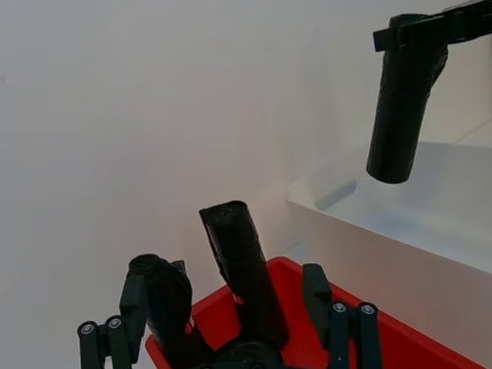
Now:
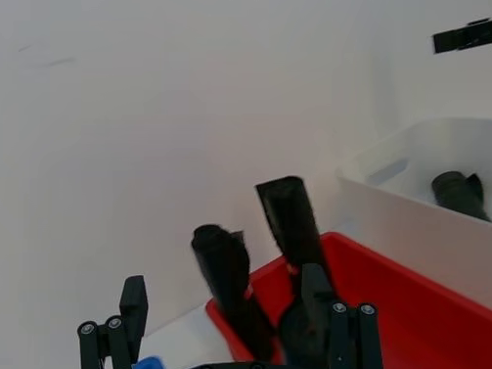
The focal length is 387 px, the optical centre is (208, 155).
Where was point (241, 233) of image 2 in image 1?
[181, 262]
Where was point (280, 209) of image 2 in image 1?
[223, 236]
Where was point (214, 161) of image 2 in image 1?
[160, 185]
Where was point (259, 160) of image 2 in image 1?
[208, 183]
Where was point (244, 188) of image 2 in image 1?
[191, 212]
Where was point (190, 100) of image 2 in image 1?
[135, 120]
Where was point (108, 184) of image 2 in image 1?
[42, 208]
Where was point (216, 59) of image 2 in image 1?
[163, 78]
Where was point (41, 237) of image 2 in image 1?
out of view
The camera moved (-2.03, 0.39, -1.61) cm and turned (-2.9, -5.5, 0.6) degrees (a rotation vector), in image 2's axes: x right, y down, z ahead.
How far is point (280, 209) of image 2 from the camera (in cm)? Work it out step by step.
Match in image 1: (223, 236)
Lens distortion: small
Corrected for the turn = (223, 236) rotated by (2.9, 5.5, -0.6) degrees = (261, 216)
Disparity in x = 261 − 280 = -19 px
Pixels from centre = 261 − 208 = 53 px
Depth = (focal length × move right − pixels from centre × move ahead) / disparity = (387 × (-2.03) − 53 × (-1.61)) / (-19) = (-785.61 − (-85.33)) / (-19) = -700.28 / (-19) = 36.9 cm
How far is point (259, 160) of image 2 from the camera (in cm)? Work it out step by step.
Match in image 1: (208, 183)
Lens distortion: small
Corrected for the turn = (208, 183) rotated by (2.9, 5.5, -0.6) degrees = (245, 163)
Disparity in x = 245 − 259 = -14 px
Pixels from centre = 245 − 208 = 37 px
Depth = (focal length × move right − pixels from centre × move ahead) / disparity = (387 × (-2.03) − 37 × (-1.61)) / (-14) = (-785.61 − (-59.57)) / (-14) = -726.04 / (-14) = 51.9 cm
